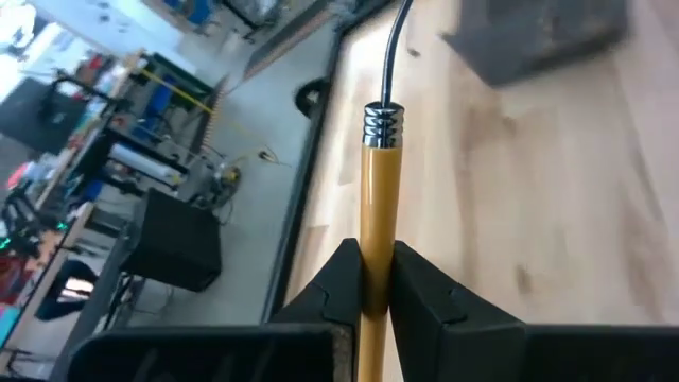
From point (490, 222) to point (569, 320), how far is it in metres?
0.092

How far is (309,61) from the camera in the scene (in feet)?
9.825

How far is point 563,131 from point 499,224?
0.305 ft

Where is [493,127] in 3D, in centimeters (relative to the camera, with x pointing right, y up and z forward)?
(14.5, 6.4, 32.8)

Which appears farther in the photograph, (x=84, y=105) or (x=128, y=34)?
(x=128, y=34)

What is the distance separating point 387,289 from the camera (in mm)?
94

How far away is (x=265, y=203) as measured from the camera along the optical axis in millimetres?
2393

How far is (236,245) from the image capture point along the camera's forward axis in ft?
7.907

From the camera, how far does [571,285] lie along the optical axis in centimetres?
22.9

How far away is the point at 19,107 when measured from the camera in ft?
7.830

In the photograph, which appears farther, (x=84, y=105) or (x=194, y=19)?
(x=194, y=19)

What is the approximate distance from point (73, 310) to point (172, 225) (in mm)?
1106

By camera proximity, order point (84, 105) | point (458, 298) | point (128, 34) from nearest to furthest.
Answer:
point (458, 298), point (84, 105), point (128, 34)

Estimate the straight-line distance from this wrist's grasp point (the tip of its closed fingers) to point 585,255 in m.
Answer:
0.198

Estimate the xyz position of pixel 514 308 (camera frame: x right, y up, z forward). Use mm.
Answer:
(124, -82, 247)

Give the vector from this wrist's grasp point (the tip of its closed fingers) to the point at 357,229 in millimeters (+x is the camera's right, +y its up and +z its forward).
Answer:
(7, -22, 286)

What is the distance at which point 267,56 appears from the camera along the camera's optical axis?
12.540ft

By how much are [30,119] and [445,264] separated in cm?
317.4

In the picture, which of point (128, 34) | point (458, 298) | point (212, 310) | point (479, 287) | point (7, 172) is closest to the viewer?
point (458, 298)

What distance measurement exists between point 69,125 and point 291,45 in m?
2.064

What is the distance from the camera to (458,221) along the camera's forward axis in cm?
31.0

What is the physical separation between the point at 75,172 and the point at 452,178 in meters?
3.240

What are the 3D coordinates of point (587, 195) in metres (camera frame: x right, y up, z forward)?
(0.177, -0.001, 0.247)

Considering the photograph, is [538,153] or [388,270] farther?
[538,153]

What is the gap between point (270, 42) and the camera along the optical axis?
4.023m

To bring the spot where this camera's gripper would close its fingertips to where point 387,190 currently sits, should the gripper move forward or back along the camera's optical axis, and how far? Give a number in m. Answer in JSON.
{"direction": "back", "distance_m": 0.024}

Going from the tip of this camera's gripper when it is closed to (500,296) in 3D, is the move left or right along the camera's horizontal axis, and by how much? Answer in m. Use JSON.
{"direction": "right", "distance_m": 0.109}
